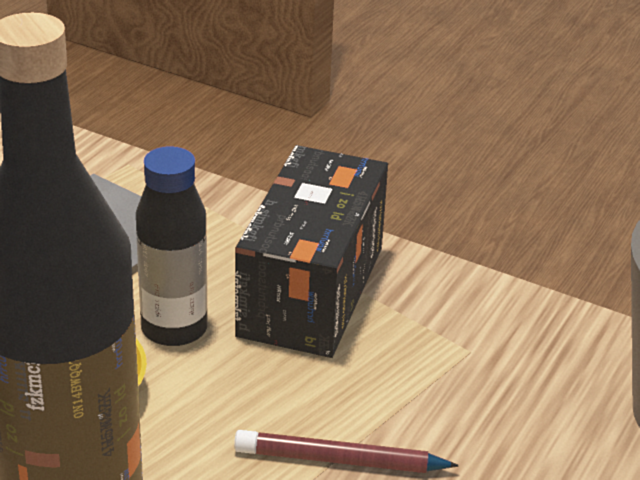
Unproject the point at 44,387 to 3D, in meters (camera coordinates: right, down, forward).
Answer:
(-0.127, 0.068, 0.670)

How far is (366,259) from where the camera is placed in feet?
3.111

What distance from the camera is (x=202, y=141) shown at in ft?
7.427

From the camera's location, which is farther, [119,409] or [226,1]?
[226,1]

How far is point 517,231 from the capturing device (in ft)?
6.879

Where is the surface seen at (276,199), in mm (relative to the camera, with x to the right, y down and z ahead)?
(-27, -26, 915)

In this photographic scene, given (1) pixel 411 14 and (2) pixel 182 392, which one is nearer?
(2) pixel 182 392

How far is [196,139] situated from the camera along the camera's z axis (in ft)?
7.441

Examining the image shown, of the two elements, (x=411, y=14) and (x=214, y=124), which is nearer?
(x=214, y=124)

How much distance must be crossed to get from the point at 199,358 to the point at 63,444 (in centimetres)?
21.3

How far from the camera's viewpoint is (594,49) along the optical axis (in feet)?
8.384

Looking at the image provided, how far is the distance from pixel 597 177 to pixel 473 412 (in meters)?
1.407

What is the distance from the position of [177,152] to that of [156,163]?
0.055 feet

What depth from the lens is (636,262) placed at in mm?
796

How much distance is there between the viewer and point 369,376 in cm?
89.0

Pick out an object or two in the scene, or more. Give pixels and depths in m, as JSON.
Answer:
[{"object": "bottle", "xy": [171, 250], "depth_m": 0.863}, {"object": "marker", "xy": [339, 452], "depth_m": 0.821}]

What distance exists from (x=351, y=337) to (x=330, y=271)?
0.238 feet

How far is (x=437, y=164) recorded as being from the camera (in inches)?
87.96
